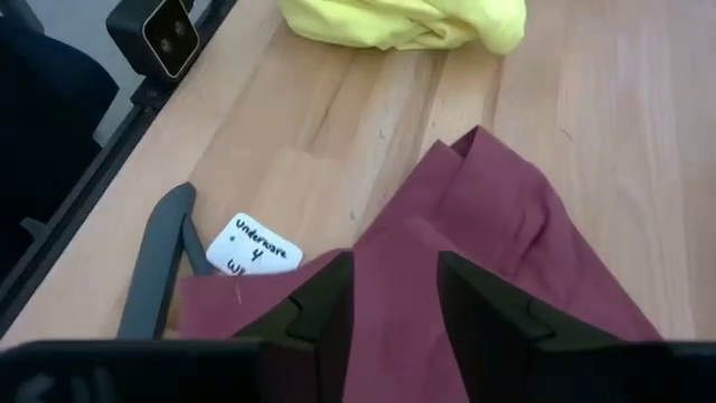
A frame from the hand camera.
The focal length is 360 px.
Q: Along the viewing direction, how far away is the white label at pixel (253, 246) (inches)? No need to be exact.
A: It's 9 in away.
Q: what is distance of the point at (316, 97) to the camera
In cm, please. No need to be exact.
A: Looks like 27 cm.
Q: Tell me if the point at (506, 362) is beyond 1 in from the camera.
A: Yes.
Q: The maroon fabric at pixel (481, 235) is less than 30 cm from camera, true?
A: Yes.
